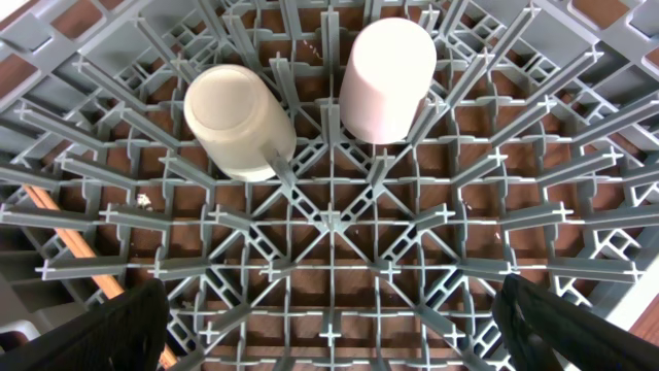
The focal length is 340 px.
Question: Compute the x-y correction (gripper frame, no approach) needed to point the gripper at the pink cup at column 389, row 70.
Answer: right by 4.1 cm, up by 4.8 cm

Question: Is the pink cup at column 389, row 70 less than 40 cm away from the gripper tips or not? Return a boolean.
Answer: true

